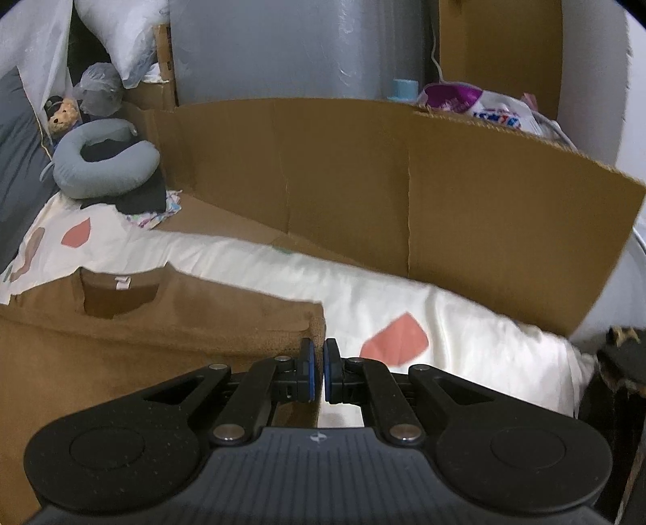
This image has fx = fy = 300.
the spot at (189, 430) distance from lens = 53 millimetres
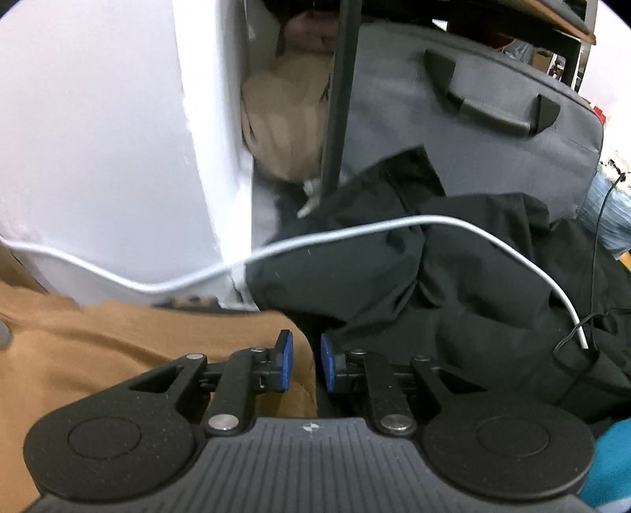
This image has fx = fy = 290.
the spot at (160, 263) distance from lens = 217 millimetres
